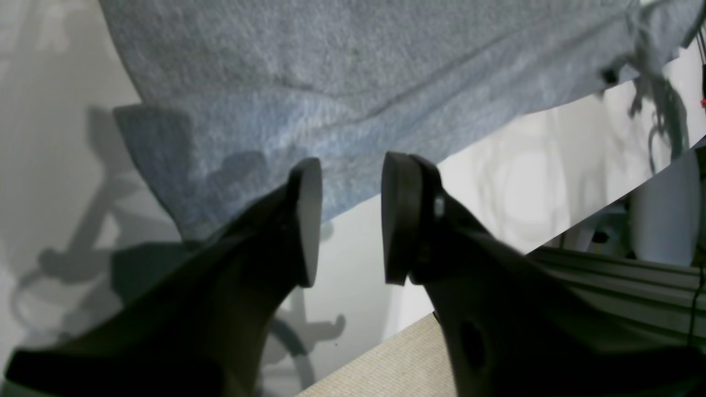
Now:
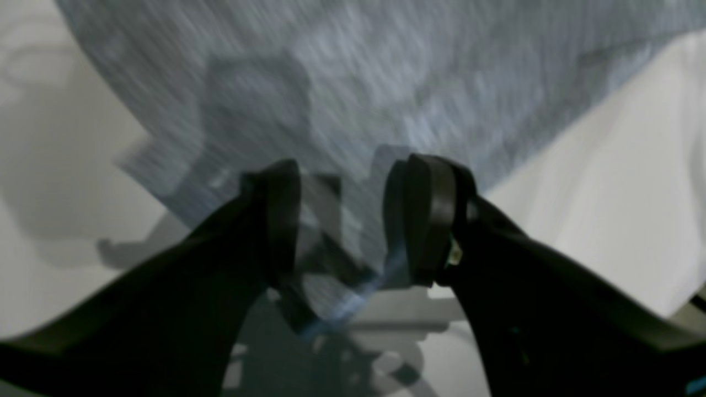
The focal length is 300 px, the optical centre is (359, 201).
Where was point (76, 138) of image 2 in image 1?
[68, 75]
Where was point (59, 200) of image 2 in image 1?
[34, 117]
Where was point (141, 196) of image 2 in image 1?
[110, 131]
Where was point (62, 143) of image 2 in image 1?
[54, 75]
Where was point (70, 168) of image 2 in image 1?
[54, 95]
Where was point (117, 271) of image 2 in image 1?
[67, 187]
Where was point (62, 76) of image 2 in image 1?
[72, 29]
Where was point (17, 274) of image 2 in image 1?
out of view
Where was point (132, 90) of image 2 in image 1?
[127, 55]
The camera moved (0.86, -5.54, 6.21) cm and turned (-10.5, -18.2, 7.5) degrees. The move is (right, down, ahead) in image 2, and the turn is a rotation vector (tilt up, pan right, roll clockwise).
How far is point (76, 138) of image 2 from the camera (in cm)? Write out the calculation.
Same point in image 1: (68, 75)
Lens distortion: small
With the camera's turn undone = (68, 75) rotated by (10.5, 18.2, -7.5) degrees = (186, 71)
Disparity in x = 186 − 76 = 110 px
Pixels from centre = 186 − 359 = -173 px
Depth = (focal length × move right − pixels from centre × move ahead) / disparity = (300 × 0.86 − (-173) × 6.21) / 110 = (258 − (-1074.33)) / 110 = 1332.33 / 110 = 12.1 cm
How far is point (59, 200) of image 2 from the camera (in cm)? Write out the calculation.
Same point in image 1: (34, 117)
Lens distortion: too large to triangulate
Depth ≈ 12.6 cm
